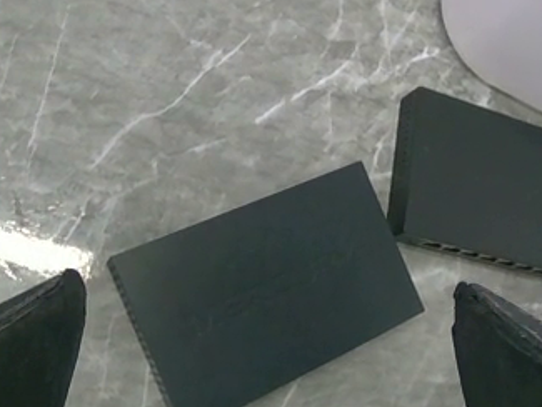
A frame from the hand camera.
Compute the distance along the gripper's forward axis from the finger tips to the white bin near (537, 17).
Approx. 25.2 cm.
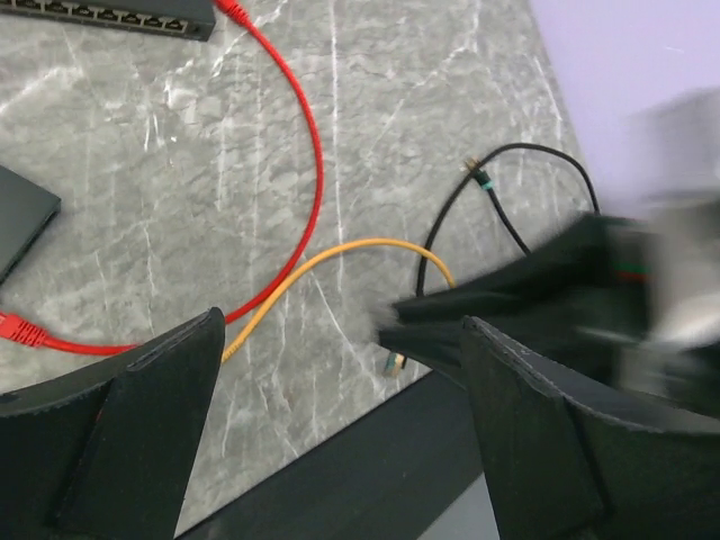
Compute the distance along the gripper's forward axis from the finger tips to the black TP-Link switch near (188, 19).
Approx. 26.1 cm.
